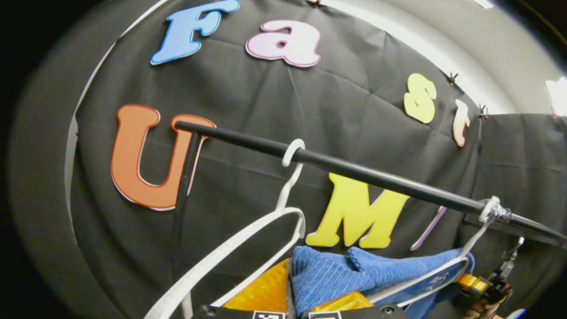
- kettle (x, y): can't see any kettle
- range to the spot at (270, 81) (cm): 46.8
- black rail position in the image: (373, 176)
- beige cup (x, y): not in this picture
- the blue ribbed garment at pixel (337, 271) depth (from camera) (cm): 9.5
